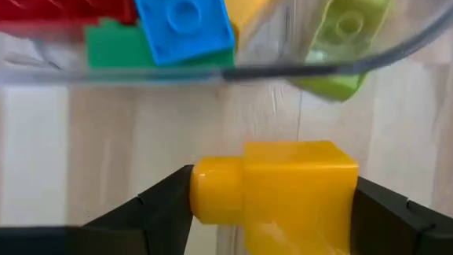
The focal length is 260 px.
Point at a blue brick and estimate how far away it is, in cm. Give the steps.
Pixel: (188, 31)
Endpoints: (144, 29), (225, 8)
Size in the image = √((225 − 144)² + (29 − 8)²) = 84 px
Physical size ≈ 3.2 cm
Distance = focal length × physical size / size in the image = 260 × 3.2 / 84 = 9.9 cm
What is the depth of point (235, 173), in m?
0.089
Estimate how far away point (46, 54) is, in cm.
14.2
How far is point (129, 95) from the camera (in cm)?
14.5
